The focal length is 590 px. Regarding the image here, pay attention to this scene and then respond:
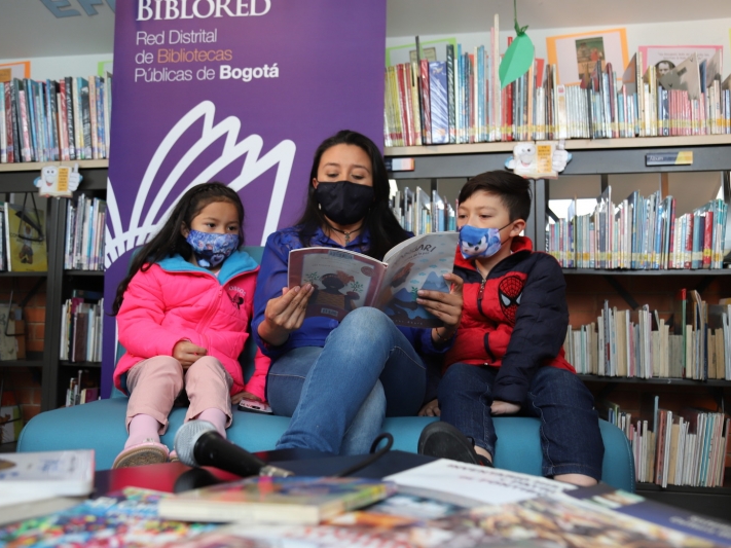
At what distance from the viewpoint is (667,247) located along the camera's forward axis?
214 cm

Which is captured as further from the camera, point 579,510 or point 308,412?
point 308,412

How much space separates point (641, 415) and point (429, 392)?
4.43 feet

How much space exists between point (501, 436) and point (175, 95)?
1.82 metres

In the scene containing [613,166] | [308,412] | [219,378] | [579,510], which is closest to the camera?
[579,510]

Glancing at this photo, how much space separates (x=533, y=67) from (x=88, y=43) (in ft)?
7.28

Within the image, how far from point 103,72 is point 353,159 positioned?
209cm

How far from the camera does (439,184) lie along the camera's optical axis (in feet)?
8.01

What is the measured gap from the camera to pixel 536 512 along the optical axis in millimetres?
425

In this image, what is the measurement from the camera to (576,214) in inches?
98.2

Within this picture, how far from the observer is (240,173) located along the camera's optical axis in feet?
7.28

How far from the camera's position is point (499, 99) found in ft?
7.16

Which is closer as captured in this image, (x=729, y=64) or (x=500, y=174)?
(x=500, y=174)

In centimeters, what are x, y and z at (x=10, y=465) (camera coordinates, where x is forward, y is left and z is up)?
(51, 31, -17)

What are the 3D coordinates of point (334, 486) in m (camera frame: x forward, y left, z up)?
(0.46, 0.02, -0.16)

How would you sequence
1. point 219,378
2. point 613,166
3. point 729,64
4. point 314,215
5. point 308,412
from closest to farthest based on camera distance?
point 308,412, point 219,378, point 314,215, point 613,166, point 729,64

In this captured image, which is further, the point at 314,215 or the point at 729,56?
the point at 729,56

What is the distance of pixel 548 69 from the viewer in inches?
86.0

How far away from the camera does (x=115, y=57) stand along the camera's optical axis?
2.39 meters

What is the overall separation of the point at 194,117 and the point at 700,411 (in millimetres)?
2174

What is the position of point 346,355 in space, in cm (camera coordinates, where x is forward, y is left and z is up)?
(109, 3, -15)

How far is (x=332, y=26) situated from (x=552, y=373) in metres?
1.55

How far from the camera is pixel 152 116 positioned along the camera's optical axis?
2.32 meters
